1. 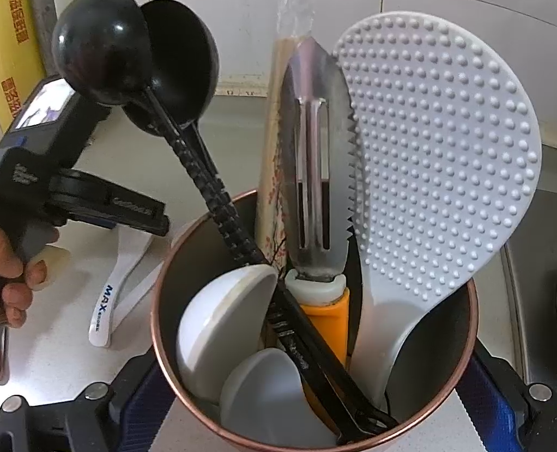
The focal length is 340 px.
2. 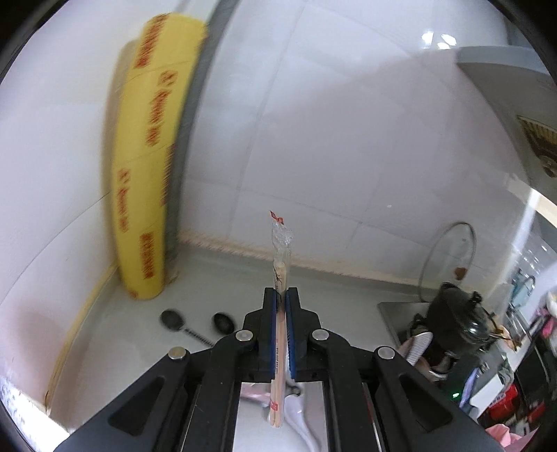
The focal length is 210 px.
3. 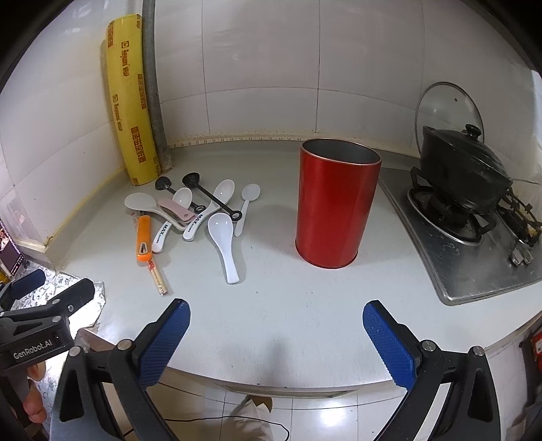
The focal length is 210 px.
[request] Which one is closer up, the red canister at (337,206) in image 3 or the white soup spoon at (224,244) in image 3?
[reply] I'd say the red canister.
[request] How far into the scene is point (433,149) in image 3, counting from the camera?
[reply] Close to 25.5 centimetres.
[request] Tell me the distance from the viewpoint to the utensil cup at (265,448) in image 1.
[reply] Approximately 6.3 centimetres.
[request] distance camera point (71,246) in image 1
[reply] Looks like 28.7 centimetres.
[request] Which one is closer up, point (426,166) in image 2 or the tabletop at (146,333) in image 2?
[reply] the tabletop at (146,333) in image 2
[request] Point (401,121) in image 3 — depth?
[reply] It's about 44.0 centimetres away.
